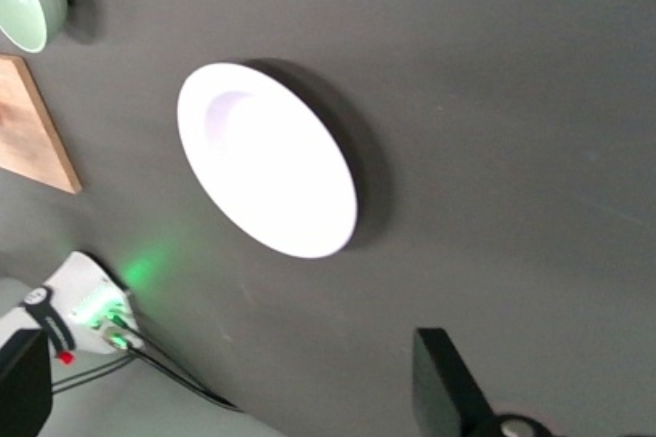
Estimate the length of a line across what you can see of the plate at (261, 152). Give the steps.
True span ≈ 21.9 cm
Edges: (192, 73), (341, 247)
Span in pixels = √((341 - 192)² + (247 - 73)²) = 229 px
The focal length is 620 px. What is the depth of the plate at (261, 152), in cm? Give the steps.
Depth = focal length · true span / span in pixels = 620 · 21.9 / 229 = 59.3 cm
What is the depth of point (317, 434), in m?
0.90
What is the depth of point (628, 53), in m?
0.37
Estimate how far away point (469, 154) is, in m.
0.48
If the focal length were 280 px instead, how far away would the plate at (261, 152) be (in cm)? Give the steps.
Depth = focal length · true span / span in pixels = 280 · 21.9 / 229 = 26.8 cm
